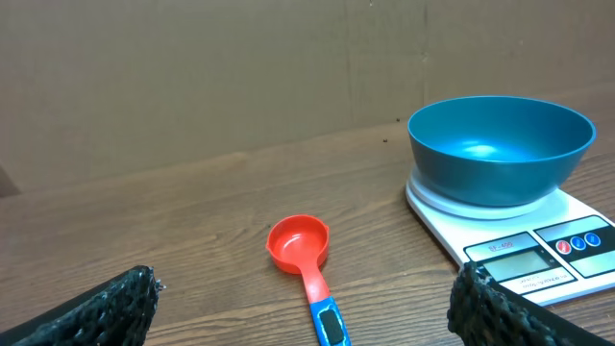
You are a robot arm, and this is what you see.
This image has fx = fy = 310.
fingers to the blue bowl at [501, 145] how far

The blue bowl at [501, 145] is 15.0 inches away.

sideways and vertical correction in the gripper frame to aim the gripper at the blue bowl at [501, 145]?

The alignment correction needed for the blue bowl at [501, 145] in the gripper's own frame is 9.4 inches to the right and 2.6 inches down.

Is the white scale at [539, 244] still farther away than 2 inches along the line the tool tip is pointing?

Yes

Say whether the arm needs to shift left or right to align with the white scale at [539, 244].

Confirmed: right.

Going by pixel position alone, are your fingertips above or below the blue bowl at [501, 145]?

The fingertips appear below the blue bowl at [501, 145] in the shot.

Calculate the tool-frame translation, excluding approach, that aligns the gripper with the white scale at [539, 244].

Shift 8.3 inches to the right and 4.3 inches down.

